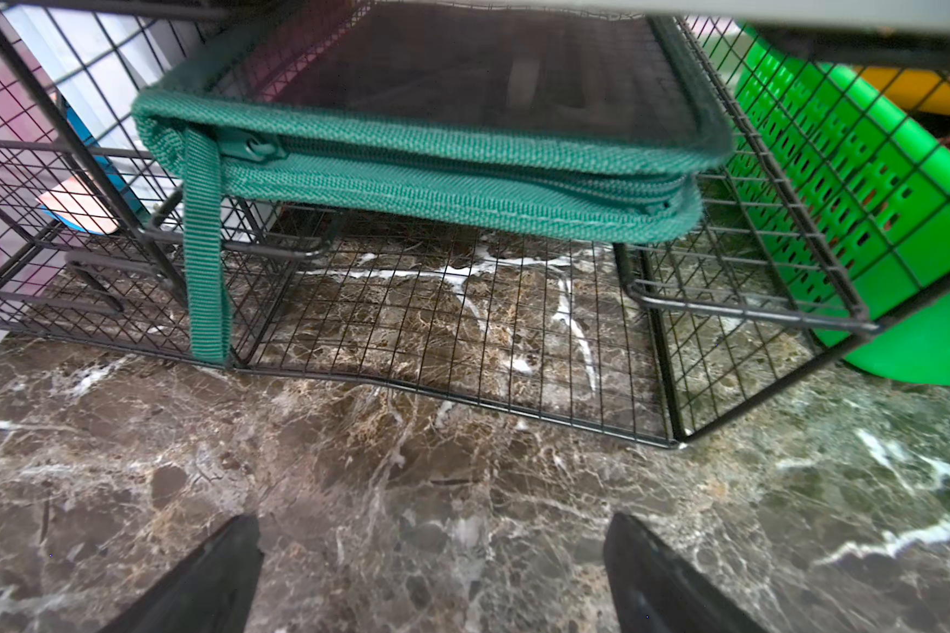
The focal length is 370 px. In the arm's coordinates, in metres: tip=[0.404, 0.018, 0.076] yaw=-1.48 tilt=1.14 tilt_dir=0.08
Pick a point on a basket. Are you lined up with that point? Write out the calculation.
Basket: pixel (846, 187)
Where the gripper would land if it went straight down: (426, 568)
Gap right in the picture ≈ 0.189 m
Gap up in the picture ≈ 0.129 m
Picture right, in the arm's axes = (cos(yaw), sin(yaw)) = (cos(-1.48), sin(-1.48)) = (0.091, -0.996)
Picture up, in the arm's axes = (-sin(yaw), cos(yaw)) = (0.996, 0.091)
Move = gap right × picture right + gap up × picture up = 0.189 × (0.091, -0.996) + 0.129 × (0.996, 0.091) = (0.146, -0.177) m
Target = tip + move = (0.404, 0.018) + (0.146, -0.177) = (0.550, -0.159) m
Distance to move = √(0.146² + (-0.177)²) = 0.229 m
Lined up (within 0.02 m)? 0.229 ≥ 0.02, so no
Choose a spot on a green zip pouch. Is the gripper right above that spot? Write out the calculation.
Green zip pouch: pixel (428, 169)
Where the gripper would land if it went straight down: (426, 568)
Gap right in the picture ≈ -0.002 m
Gap up in the picture ≈ 0.090 m
Picture right, in the arm's axes = (cos(yaw), sin(yaw)) = (cos(-1.48), sin(-1.48)) = (0.091, -0.996)
Picture up, in the arm's axes = (-sin(yaw), cos(yaw)) = (0.996, 0.091)
Move = gap right × picture right + gap up × picture up = -0.002 × (0.091, -0.996) + 0.090 × (0.996, 0.091) = (0.089, 0.010) m
Target = tip + move = (0.404, 0.018) + (0.089, 0.010) = (0.493, 0.028) m
Distance to move = √(0.089² + 0.010²) = 0.090 m
Lined up (within 0.02 m)? 0.090 ≥ 0.02, so no
